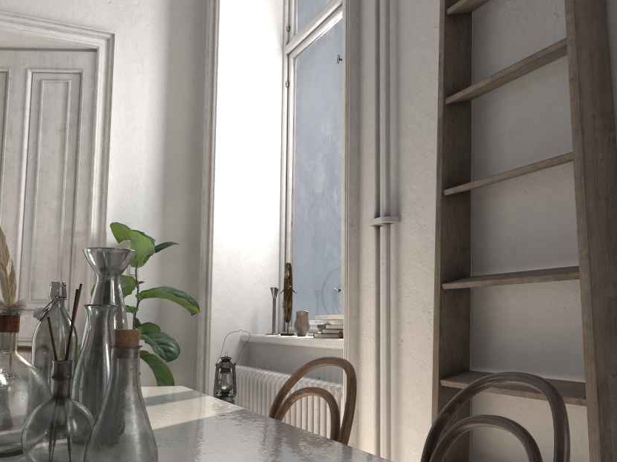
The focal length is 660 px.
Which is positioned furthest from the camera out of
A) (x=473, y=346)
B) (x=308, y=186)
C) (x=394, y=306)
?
(x=308, y=186)

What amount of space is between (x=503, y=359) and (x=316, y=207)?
2385 millimetres

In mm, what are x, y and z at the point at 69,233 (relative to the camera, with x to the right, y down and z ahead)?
(-1551, 14, 4216)

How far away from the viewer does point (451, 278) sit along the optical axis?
179cm

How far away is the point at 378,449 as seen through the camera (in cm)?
214

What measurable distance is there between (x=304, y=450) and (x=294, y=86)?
3.56m

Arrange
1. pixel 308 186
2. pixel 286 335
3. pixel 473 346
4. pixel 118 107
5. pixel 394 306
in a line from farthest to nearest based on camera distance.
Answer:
pixel 118 107
pixel 308 186
pixel 286 335
pixel 394 306
pixel 473 346

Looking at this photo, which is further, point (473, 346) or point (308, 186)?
point (308, 186)

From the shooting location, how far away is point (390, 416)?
210cm

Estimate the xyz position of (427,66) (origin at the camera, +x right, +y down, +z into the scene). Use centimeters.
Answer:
(38, -52, 211)

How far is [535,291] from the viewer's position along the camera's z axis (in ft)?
5.28

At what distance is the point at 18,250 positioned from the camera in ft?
13.7

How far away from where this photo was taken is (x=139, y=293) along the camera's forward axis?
386 cm

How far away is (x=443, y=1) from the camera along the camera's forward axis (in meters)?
1.88

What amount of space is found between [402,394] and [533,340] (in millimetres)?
604

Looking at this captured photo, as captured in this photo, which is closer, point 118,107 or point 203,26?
point 118,107

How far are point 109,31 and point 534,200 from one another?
3.60 metres

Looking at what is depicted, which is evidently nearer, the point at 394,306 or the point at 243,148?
the point at 394,306

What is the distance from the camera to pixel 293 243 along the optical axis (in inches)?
168

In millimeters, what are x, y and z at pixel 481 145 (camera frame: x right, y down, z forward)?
(478, -235, 1840)

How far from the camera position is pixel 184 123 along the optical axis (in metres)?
4.56

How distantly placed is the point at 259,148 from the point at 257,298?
1.00 meters

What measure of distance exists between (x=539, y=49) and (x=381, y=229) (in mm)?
833
